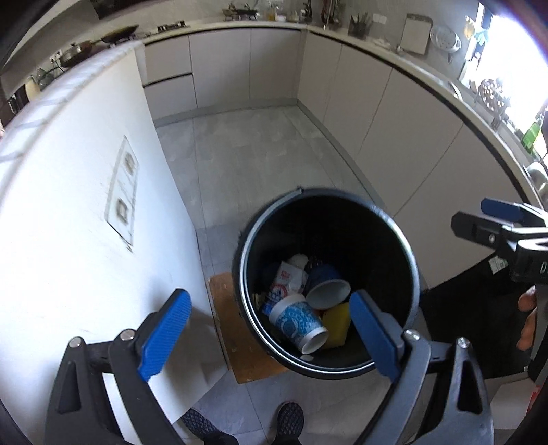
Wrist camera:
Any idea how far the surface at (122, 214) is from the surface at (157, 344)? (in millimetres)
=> Looks like 254 mm.
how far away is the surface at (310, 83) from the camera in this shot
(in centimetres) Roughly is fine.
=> That's 128 cm.
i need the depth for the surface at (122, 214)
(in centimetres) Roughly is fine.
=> The surface at (122, 214) sits about 25 cm away.
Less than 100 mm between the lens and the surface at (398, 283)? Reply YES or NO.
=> NO
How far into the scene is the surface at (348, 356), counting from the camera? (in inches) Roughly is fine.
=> About 9 in.
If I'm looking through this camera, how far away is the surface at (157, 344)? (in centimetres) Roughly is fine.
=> Estimated at 7 cm.
